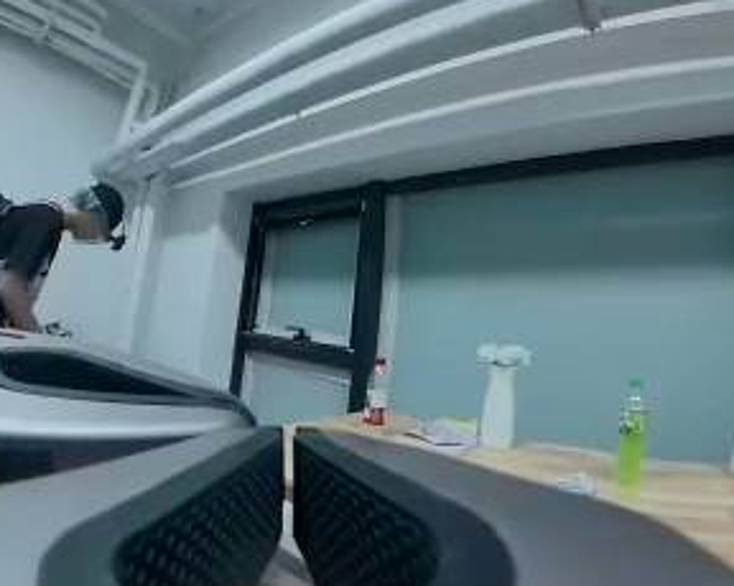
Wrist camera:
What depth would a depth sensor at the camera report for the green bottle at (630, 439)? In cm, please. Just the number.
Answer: 80
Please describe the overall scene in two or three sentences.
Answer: The view shows an indoor room with pale walls, white pipes running along the upper part, and dark-framed windows. A light wooden table holds several items, including bottles and a vase, while gripper jaws occupy the foreground. At the left, a person wearing dark clothing and headgear is leaning forward.
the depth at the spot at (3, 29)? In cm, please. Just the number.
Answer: 146
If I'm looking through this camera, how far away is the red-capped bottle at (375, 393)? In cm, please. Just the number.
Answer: 112
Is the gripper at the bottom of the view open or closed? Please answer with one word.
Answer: Closed
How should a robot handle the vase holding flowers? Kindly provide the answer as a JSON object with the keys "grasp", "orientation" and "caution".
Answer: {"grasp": "Hold the body of the vase gently from the sides", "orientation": "Keep it upright throughout the movement", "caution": "Avoid squeezing hard or touching the flowers, as the vase may be fragile"}
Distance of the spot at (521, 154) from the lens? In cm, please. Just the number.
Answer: 139
